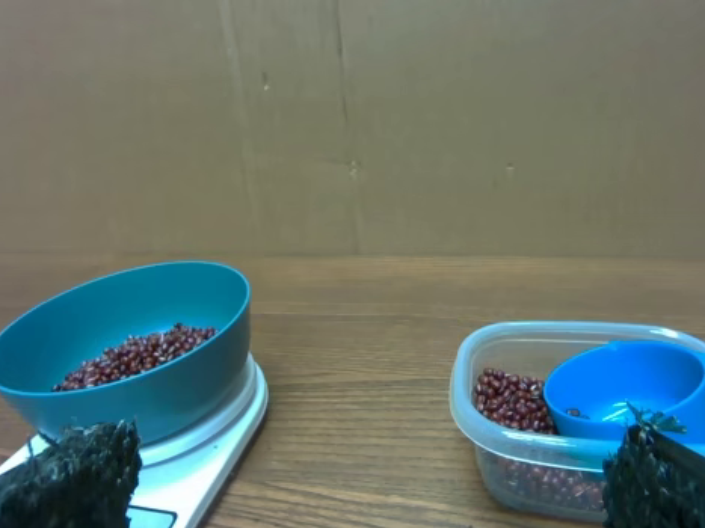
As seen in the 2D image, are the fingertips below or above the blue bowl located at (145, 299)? below
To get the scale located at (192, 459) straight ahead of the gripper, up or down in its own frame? down
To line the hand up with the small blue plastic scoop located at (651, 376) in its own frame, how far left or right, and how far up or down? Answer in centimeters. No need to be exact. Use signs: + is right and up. +17, -11
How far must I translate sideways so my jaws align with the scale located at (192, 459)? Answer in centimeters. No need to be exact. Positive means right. -12
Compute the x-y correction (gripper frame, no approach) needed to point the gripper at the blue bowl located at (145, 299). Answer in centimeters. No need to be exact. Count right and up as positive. -20, -12
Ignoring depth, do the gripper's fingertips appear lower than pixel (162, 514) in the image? no
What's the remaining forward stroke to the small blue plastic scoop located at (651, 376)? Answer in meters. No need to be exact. 0.18
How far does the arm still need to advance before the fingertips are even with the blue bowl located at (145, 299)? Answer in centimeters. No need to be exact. 29
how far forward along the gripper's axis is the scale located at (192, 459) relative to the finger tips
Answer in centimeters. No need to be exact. 16
